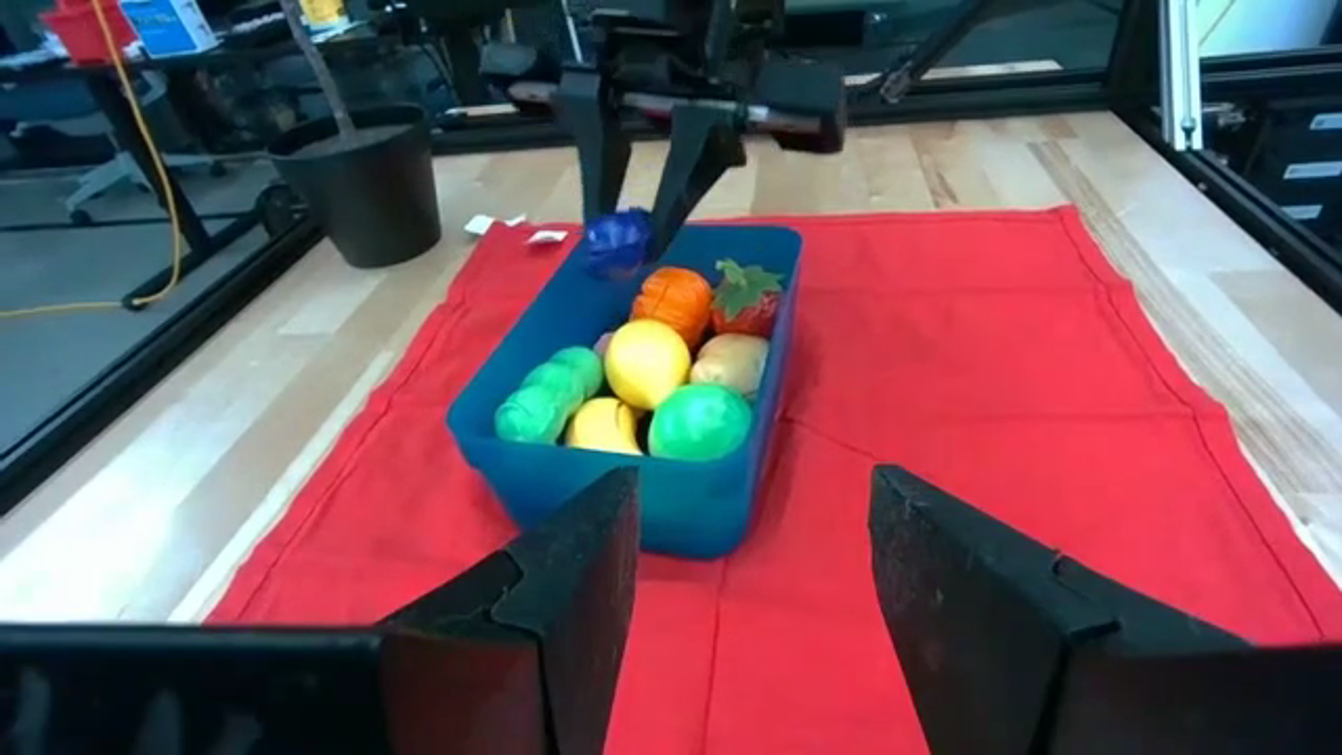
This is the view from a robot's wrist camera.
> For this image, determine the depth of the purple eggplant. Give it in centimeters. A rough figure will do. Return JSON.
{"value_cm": 32}
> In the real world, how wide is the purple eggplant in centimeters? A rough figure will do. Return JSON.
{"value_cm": 3}
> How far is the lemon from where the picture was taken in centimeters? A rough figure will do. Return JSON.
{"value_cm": 33}
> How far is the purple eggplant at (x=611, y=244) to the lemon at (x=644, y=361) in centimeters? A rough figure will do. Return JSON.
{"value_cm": 6}
